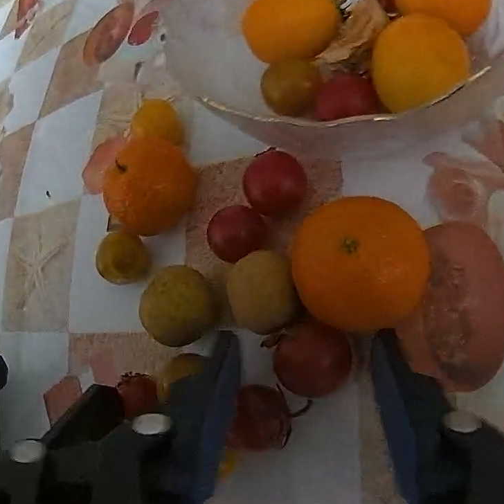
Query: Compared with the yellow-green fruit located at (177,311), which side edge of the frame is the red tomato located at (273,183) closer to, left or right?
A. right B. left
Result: A
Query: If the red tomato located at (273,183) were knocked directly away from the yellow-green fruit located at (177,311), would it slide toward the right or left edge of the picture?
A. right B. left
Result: A
